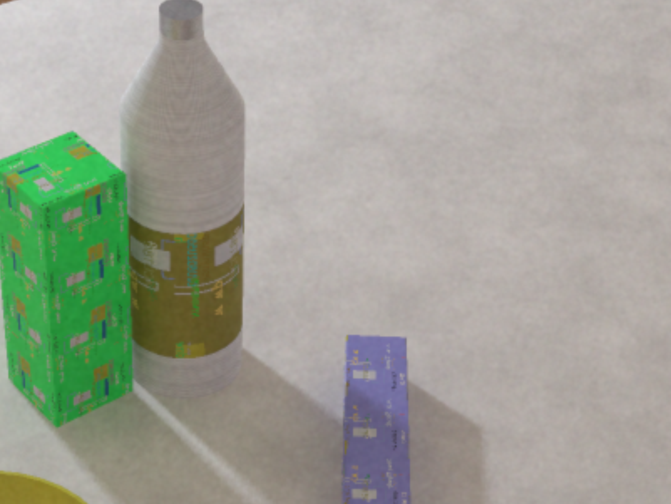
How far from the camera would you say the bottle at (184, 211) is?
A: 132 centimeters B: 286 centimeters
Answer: A
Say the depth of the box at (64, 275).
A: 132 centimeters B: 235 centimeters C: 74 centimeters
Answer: A
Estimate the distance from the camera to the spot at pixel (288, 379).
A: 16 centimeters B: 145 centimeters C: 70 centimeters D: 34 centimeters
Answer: B
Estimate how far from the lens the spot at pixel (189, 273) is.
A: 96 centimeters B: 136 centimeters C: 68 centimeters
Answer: B
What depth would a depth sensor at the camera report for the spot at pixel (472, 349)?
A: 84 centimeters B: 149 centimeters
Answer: B
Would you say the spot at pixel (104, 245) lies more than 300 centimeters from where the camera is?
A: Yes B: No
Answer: B
